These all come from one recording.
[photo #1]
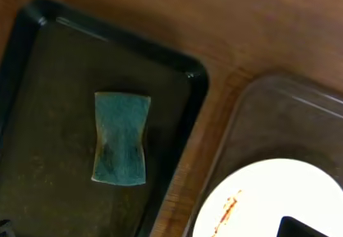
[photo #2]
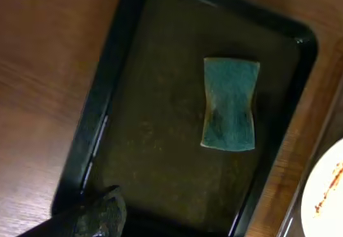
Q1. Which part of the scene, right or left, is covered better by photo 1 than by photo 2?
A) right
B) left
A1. A

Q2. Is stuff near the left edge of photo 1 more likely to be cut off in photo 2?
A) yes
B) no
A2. B

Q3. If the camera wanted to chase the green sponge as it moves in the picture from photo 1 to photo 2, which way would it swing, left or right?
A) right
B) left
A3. A

